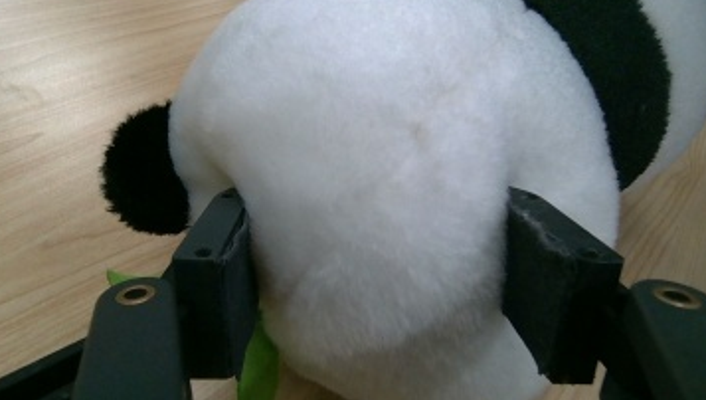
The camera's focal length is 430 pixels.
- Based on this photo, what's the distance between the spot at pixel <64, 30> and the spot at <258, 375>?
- ~23.5 cm
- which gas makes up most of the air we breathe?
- nitrogen
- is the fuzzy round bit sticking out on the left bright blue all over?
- no, it's black
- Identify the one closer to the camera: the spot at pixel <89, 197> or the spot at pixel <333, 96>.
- The spot at pixel <333, 96>
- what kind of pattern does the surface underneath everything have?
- it has a light brown wood grain pattern.
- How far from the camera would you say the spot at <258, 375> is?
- ~10.2 cm
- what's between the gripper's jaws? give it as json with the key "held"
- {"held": "panda plush toy"}
